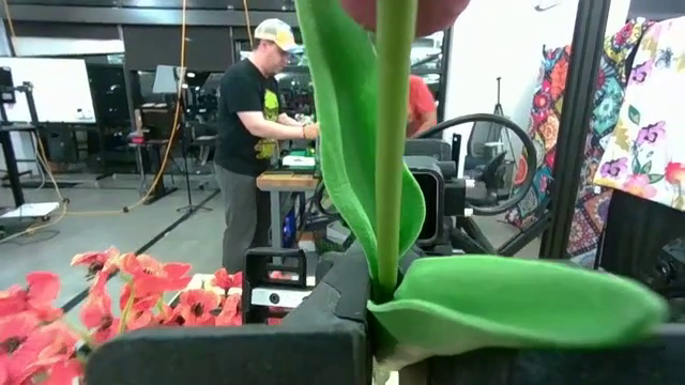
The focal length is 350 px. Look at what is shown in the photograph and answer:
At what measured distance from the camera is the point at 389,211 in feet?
0.251

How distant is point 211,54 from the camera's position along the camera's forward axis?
4723 millimetres

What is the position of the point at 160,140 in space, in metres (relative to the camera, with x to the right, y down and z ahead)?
(-2.164, -0.642, 4.014)

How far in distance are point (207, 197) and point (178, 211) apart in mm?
517

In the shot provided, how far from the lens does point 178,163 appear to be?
4.605 m

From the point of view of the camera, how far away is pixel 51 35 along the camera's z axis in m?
4.388

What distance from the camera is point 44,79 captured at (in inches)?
171.00

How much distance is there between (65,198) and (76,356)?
198.82 inches

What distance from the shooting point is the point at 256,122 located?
179.8 centimetres

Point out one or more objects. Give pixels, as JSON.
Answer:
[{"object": "broad leaf", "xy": [514, 305]}]

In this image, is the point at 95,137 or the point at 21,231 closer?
the point at 21,231

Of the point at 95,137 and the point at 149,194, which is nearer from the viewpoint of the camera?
the point at 149,194

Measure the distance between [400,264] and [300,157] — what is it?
2267mm

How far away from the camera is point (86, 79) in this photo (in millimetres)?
4436

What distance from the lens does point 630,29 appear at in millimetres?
2213

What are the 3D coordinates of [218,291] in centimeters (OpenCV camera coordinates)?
(-9.7, 7.3, 26.4)

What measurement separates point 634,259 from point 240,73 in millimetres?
2766

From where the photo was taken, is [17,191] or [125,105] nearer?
[17,191]
